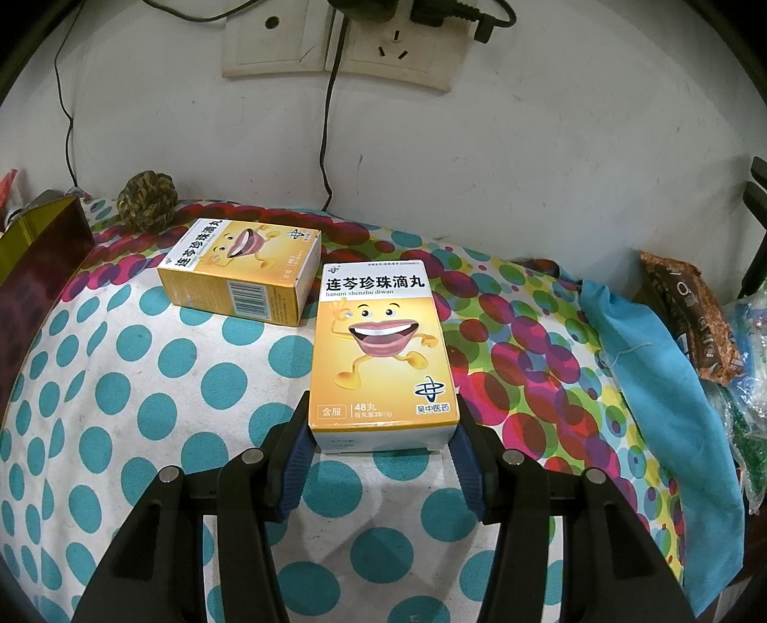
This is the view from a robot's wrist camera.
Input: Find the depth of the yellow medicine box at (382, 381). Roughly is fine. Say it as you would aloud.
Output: Ten centimetres
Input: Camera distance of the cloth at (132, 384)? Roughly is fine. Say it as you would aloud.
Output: Eleven centimetres
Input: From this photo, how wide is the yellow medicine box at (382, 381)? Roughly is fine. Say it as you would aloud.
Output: Five centimetres
